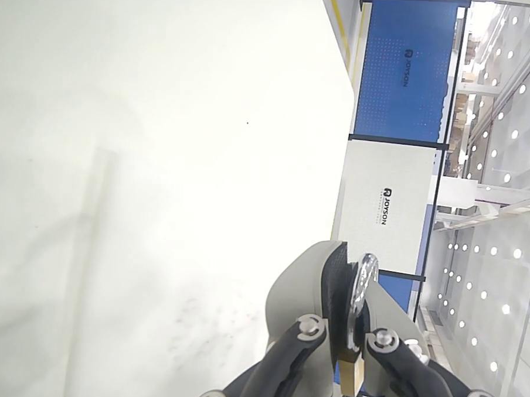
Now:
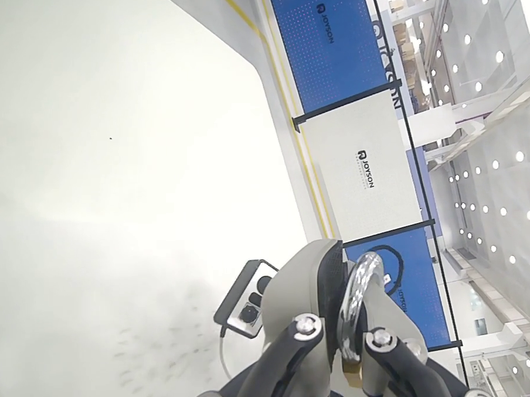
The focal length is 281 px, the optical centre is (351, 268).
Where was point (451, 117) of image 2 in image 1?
[473, 193]
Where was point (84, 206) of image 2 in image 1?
[212, 176]
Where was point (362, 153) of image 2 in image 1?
[387, 191]
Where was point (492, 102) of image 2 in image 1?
[513, 196]
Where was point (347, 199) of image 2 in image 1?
[356, 224]
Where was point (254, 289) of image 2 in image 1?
hidden
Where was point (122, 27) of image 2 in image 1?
[294, 25]
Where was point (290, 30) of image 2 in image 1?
[373, 56]
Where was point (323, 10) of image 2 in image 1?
[410, 55]
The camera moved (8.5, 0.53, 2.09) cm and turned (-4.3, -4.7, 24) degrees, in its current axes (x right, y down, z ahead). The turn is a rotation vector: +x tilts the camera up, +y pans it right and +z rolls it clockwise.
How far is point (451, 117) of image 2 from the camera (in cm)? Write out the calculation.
Match in image 1: (473, 193)
Lens distortion: small
Corrected for the turn = (473, 193) rotated by (4.3, 4.7, -24) degrees = (456, 116)
Disparity in x = 456 - 451 = 5 px, too small to triangulate
Depth ≈ 461.9 cm
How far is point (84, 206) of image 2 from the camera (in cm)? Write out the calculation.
Match in image 1: (212, 176)
Lens distortion: too large to triangulate
Depth ≈ 19.5 cm
